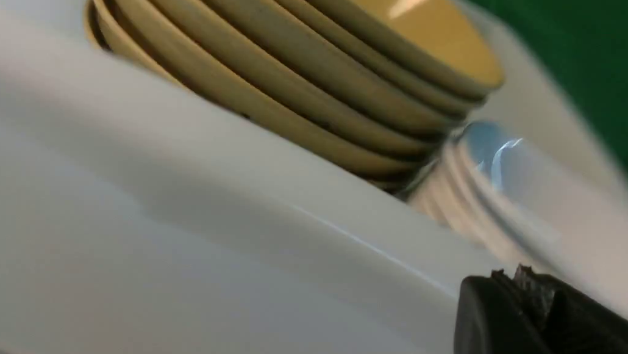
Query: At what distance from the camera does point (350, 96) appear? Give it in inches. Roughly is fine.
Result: 9in
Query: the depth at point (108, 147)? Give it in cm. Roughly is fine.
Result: 13cm
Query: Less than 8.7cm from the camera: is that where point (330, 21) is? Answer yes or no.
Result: no
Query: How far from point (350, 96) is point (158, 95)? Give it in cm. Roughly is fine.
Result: 11cm
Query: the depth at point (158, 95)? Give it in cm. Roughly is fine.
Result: 13cm
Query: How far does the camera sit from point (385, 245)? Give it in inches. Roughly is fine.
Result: 5in
